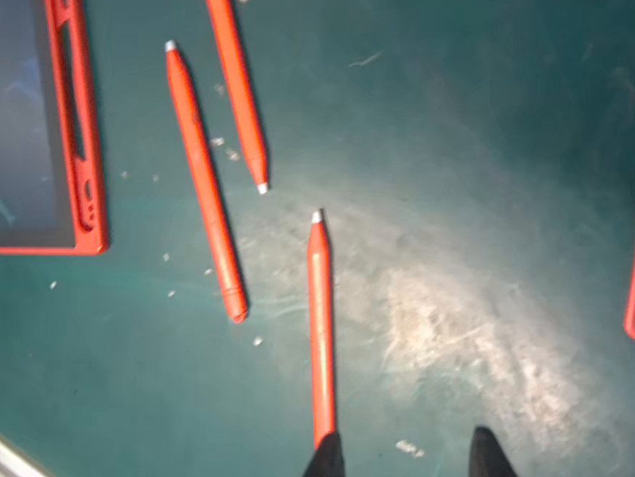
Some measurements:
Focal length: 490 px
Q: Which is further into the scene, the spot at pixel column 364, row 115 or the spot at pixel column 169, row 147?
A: the spot at pixel column 169, row 147
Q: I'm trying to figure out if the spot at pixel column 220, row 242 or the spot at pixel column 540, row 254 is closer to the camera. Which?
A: the spot at pixel column 540, row 254
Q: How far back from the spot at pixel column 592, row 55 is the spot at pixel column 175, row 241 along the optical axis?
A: 8.9 cm
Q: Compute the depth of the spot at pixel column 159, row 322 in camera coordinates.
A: 25.4 cm
